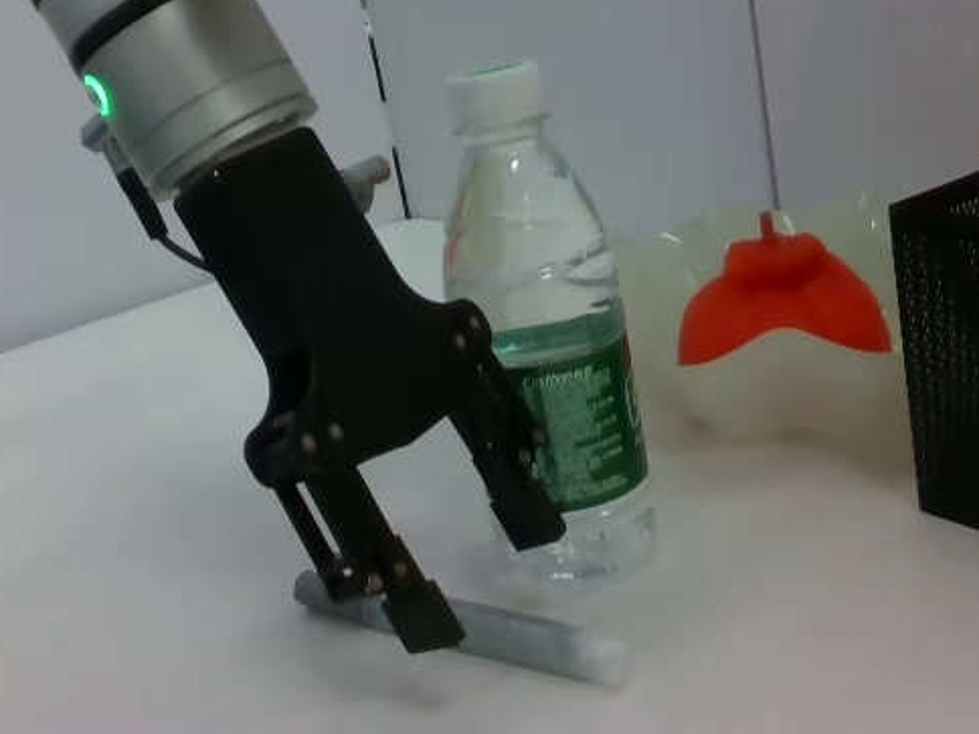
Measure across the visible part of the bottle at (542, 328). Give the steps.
Actual span ≈ 18.0 cm
Edge pixels: (480, 73), (603, 572)
Span in pixels = √((603 − 480)² + (572 − 73)²) = 514 px
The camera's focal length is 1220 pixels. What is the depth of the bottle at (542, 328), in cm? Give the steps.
Depth = focal length × actual span / span in pixels = 1220 × 18.0 / 514 = 42.7 cm
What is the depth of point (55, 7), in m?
0.33
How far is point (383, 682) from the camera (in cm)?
39.6
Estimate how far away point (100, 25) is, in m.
0.32
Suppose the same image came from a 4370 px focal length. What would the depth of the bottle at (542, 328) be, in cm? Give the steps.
Depth = focal length × actual span / span in pixels = 4370 × 18.0 / 514 = 153.0 cm
